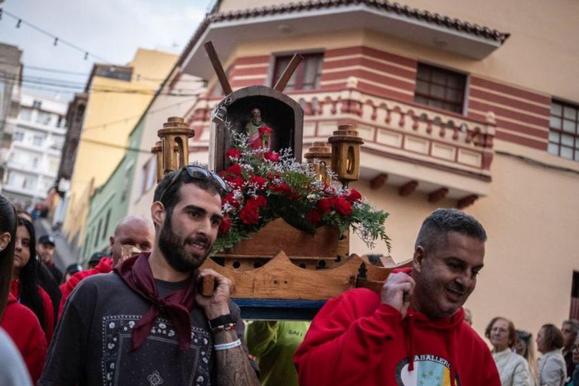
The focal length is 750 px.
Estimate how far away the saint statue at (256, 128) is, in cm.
457.0
